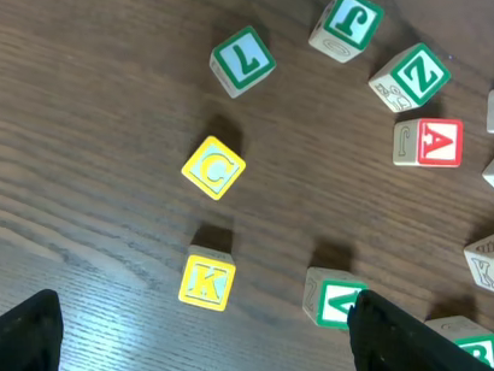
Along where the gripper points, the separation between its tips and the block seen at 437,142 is 0.161 m.
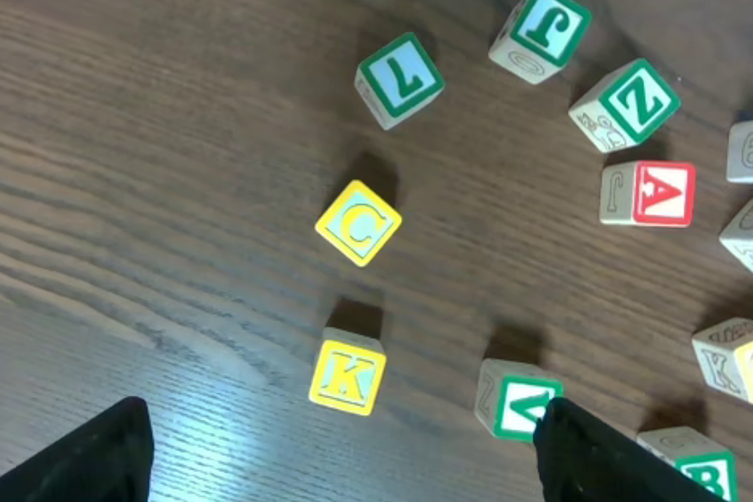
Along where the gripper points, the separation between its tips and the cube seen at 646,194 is 0.159 m.
